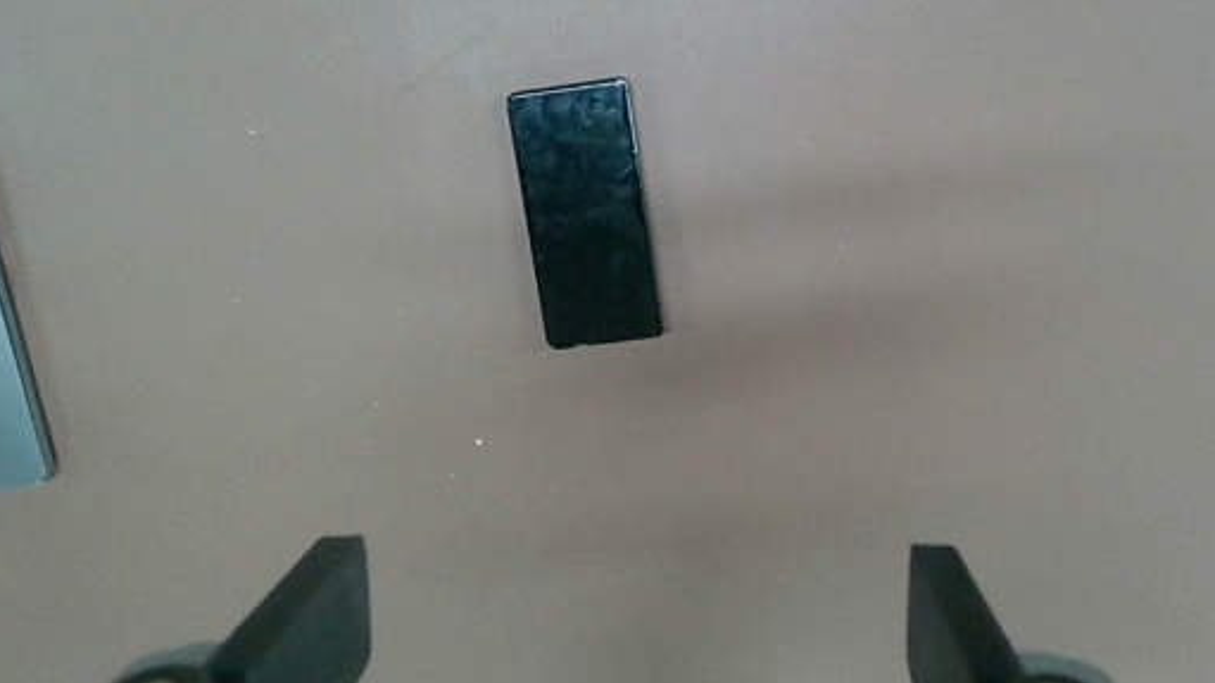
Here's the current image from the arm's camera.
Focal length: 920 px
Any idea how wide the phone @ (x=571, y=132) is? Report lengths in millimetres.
around 69 mm
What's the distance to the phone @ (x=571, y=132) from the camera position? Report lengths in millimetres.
around 544 mm
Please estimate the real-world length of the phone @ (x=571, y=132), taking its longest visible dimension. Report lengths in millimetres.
around 156 mm
